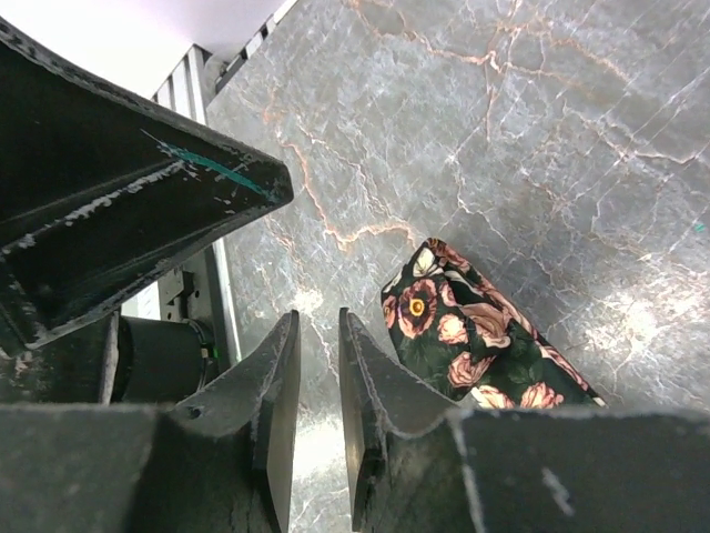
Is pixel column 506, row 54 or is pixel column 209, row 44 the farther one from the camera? pixel column 209, row 44
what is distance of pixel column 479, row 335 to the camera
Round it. 18 centimeters
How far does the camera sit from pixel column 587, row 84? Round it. 21 centimeters
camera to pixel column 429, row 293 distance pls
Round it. 20 centimeters
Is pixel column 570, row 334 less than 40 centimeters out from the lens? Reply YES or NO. YES
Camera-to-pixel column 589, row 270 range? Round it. 19 centimeters
